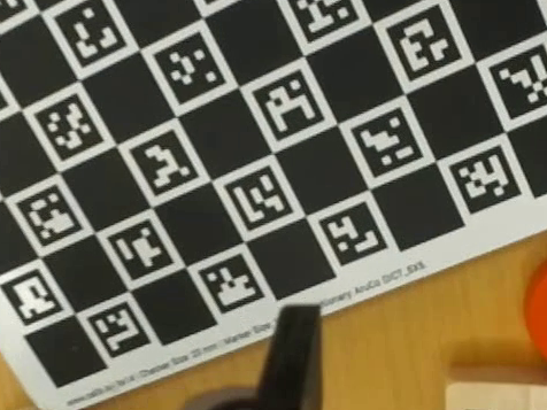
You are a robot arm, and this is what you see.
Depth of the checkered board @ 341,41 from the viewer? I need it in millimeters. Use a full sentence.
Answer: The camera is separated from the checkered board @ 341,41 by 219 mm.
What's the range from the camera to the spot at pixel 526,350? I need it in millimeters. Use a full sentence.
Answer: The spot at pixel 526,350 lies at roughly 238 mm from the camera.
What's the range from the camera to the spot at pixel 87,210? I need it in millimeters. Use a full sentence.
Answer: In camera coordinates, the spot at pixel 87,210 has a depth of 252 mm.
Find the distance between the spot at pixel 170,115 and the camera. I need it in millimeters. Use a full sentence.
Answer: In this image, the depth of the spot at pixel 170,115 is roughly 236 mm.
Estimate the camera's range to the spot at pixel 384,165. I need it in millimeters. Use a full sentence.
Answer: The spot at pixel 384,165 is at a depth of 226 mm.
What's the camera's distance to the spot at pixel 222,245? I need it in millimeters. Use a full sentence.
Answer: The spot at pixel 222,245 is at a depth of 245 mm.
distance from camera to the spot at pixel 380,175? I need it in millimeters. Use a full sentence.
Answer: The estimated depth of the spot at pixel 380,175 from the camera is 227 mm.
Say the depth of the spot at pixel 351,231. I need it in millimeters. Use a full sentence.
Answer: The spot at pixel 351,231 has a depth from the camera of 235 mm.
